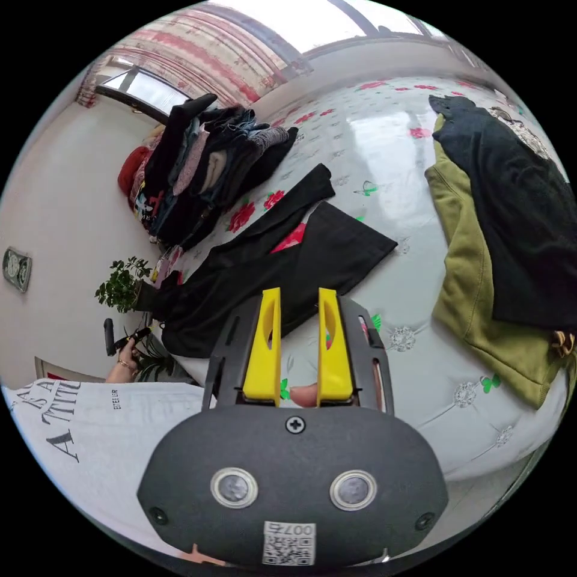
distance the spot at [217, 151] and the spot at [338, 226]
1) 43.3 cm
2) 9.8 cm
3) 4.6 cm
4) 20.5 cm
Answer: 1
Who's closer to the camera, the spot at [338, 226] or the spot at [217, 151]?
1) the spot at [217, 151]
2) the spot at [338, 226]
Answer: 2
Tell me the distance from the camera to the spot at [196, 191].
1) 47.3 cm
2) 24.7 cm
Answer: 1
